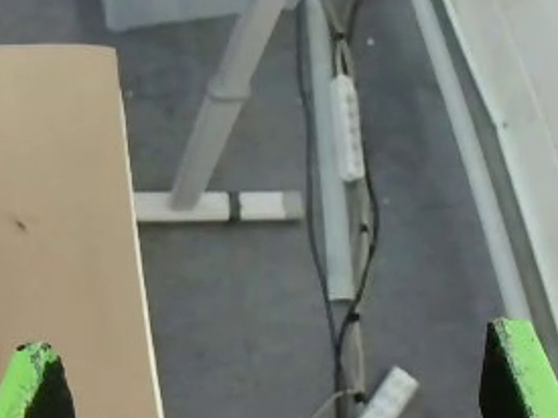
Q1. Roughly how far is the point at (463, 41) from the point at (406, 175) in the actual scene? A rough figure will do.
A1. ~42 centimetres.

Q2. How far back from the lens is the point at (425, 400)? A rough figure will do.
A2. ~147 centimetres.

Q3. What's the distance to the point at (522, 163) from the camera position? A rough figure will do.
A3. ~163 centimetres.

